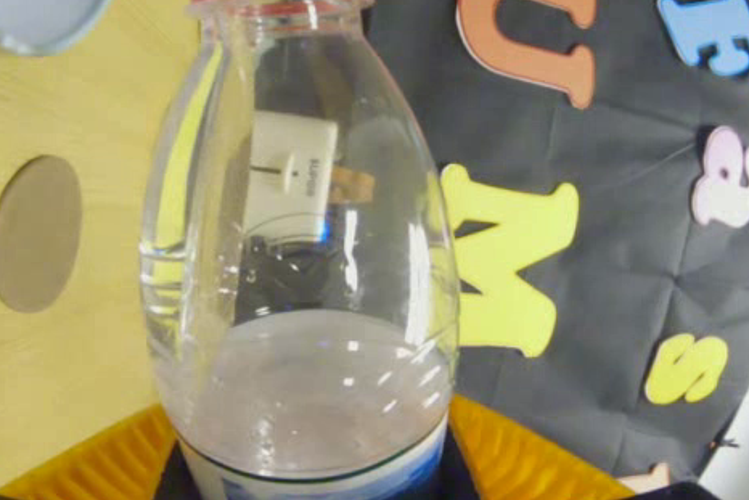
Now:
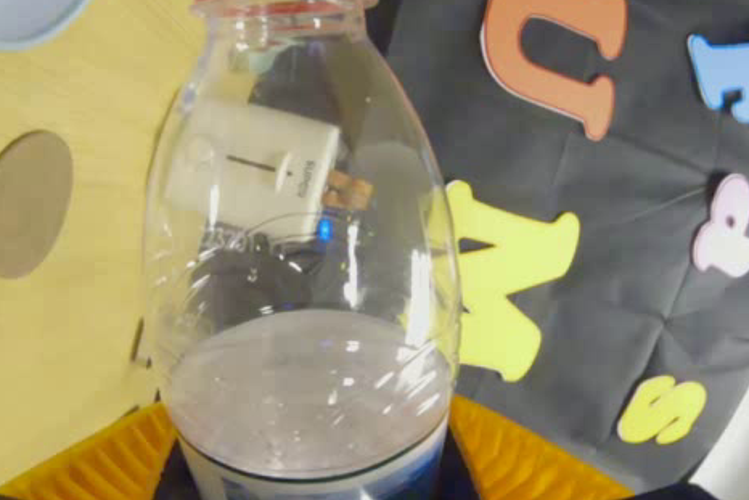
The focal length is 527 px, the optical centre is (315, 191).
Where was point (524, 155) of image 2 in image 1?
[514, 131]
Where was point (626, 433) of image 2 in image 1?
[654, 395]
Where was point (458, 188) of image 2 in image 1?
[453, 172]
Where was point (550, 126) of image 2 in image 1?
[536, 99]
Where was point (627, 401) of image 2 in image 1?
[650, 362]
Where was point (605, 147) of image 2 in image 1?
[592, 114]
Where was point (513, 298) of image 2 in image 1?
[522, 273]
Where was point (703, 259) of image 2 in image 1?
[703, 213]
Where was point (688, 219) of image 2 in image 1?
[683, 176]
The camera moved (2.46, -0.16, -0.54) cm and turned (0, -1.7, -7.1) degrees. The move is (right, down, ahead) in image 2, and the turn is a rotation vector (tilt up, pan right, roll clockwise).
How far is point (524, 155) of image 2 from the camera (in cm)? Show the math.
In image 1: (514, 131)
Lens distortion: too large to triangulate
Depth ~ 88.7 cm
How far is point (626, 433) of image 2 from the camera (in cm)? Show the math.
In image 1: (654, 395)
Lens distortion: too large to triangulate
Depth ~ 92.0 cm
